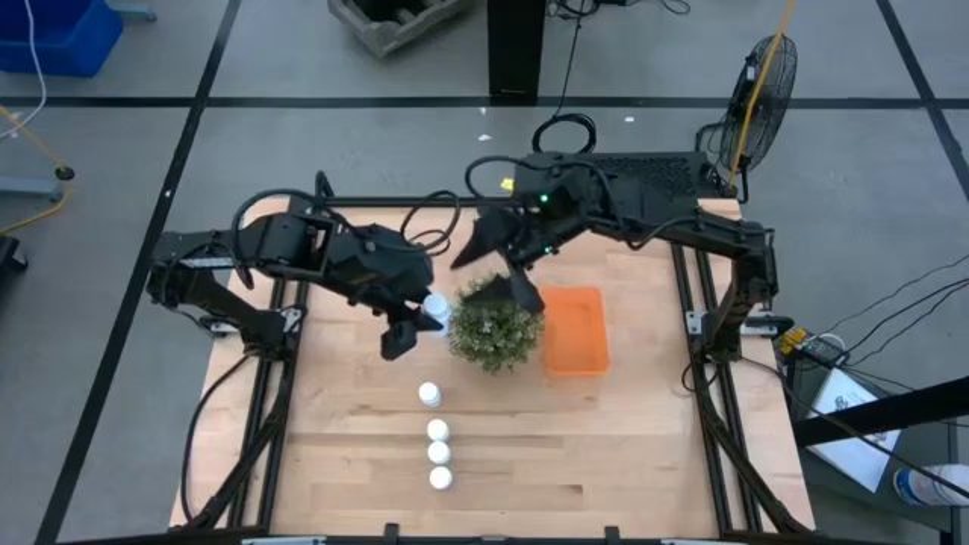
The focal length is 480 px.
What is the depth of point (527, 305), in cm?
59.6
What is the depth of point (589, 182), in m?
0.593
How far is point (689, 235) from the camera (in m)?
0.607
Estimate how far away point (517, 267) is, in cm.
64.1
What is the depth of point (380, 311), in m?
0.665
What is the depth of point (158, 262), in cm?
60.9
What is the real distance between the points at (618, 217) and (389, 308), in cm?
32.0
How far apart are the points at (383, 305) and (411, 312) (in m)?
0.038
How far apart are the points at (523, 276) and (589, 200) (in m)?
0.123
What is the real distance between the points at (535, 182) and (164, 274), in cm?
50.0
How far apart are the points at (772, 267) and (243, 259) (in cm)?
69.6
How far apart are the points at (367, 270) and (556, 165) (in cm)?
24.7
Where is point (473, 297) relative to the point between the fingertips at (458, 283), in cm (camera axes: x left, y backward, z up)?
-2.2, 2.9, -1.8
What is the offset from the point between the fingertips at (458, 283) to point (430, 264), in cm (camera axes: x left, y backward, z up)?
3.5, 3.4, 2.7
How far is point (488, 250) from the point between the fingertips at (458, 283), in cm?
6.7
